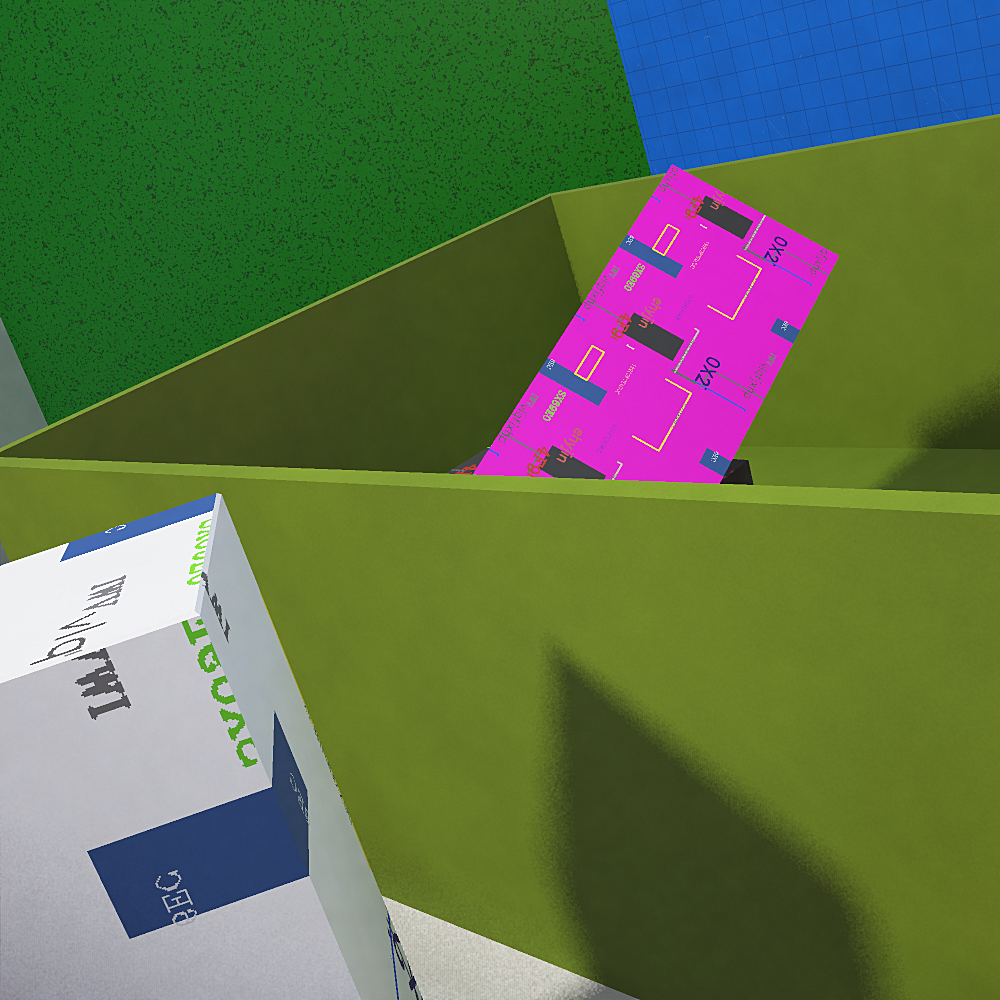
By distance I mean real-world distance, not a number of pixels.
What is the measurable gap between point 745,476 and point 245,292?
12.008 feet

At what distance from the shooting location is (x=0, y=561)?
411.8 cm

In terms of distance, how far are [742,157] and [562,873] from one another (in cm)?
92.0

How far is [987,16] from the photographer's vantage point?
96.7 centimetres

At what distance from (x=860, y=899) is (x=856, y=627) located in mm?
77

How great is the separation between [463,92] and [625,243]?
3.366 meters

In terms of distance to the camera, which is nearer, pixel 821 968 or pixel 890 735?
pixel 890 735

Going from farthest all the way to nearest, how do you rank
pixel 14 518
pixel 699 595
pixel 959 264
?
1. pixel 959 264
2. pixel 14 518
3. pixel 699 595

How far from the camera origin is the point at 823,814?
1.002ft

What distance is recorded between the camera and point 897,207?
2.154 feet

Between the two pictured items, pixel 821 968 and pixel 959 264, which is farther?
pixel 959 264

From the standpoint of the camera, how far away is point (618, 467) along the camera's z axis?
0.450 m

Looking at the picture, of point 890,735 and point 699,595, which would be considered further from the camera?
point 699,595

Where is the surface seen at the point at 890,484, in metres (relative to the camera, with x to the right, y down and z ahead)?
(0.201, -0.008, 0.678)

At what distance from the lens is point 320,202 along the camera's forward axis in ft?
12.847

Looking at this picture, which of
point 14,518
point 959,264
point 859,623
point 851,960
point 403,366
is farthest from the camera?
point 403,366

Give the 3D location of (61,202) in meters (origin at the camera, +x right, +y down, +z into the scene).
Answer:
(-1.367, -0.928, 4.112)

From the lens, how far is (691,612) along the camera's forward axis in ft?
1.001

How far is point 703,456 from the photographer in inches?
18.04

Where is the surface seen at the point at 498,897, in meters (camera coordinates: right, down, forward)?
(0.000, 0.128, 0.426)

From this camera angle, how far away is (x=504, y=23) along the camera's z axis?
141.28 inches

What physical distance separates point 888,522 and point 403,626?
17.4 cm

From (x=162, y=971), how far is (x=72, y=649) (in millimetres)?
67
